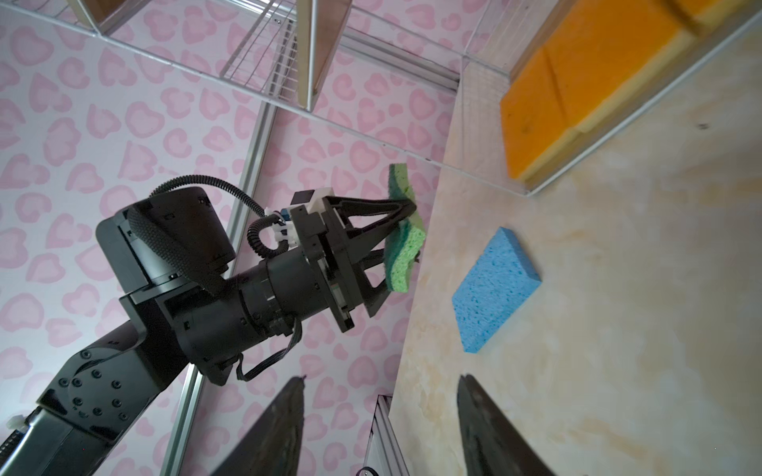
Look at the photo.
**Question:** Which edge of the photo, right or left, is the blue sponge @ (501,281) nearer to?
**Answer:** right

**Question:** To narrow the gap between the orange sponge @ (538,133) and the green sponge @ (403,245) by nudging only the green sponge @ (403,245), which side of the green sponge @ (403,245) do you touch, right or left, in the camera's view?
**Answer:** left

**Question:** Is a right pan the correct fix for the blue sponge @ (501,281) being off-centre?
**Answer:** yes

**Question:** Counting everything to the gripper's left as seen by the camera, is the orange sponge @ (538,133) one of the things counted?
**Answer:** no

